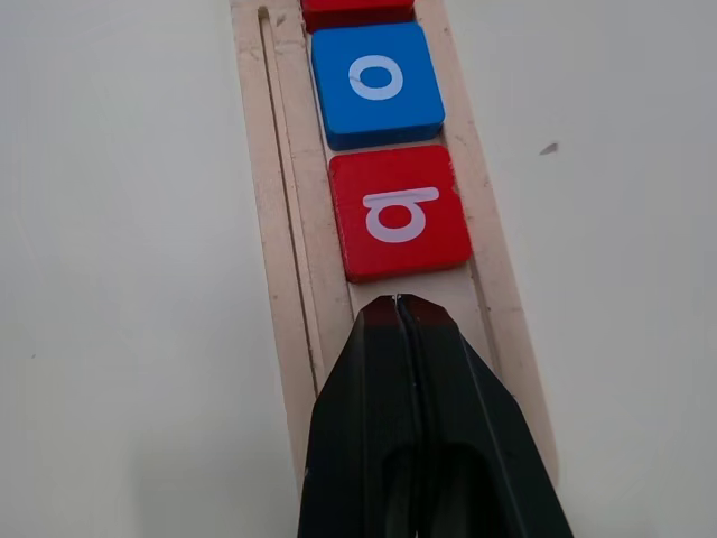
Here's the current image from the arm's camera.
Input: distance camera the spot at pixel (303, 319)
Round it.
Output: About 0.10 m.
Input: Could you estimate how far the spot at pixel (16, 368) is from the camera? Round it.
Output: It's roughly 0.10 m from the lens.
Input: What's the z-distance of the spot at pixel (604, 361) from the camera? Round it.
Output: Around 0.11 m.
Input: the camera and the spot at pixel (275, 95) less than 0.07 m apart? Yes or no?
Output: no
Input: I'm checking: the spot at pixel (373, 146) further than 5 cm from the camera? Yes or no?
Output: yes
